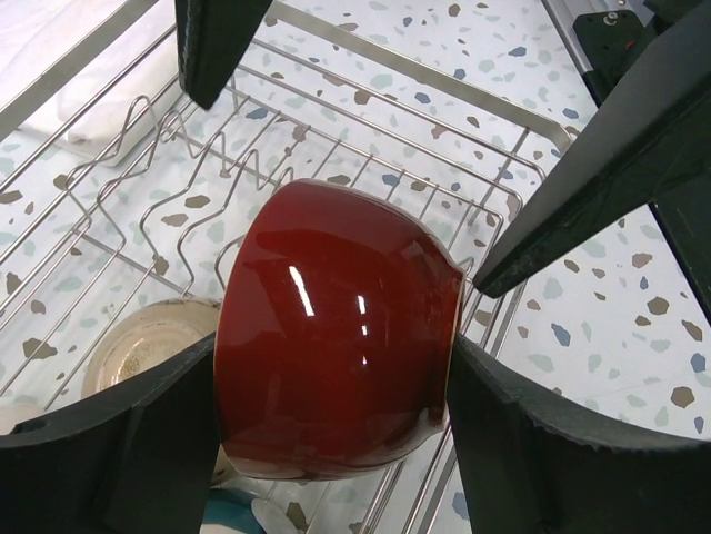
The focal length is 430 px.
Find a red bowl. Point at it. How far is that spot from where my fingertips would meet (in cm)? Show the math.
Where the fingertips would meet: pixel (338, 342), depth: about 14.8 cm
Red bowl: pixel (339, 317), depth: about 12.0 cm
Ahead = object depth - fingertip depth = 12.0 - 14.8 = -2.8 cm
Right of the fingertips: about 0.2 cm
Down from the fingertips: about -1.1 cm
Distance = sqrt(ahead^2 + right^2 + down^2) = sqrt((-2.8)^2 + 0.2^2 + (-1.1)^2) = 3.0 cm
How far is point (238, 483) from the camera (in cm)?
27.9
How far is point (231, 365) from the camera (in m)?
0.120
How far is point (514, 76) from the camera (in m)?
0.433
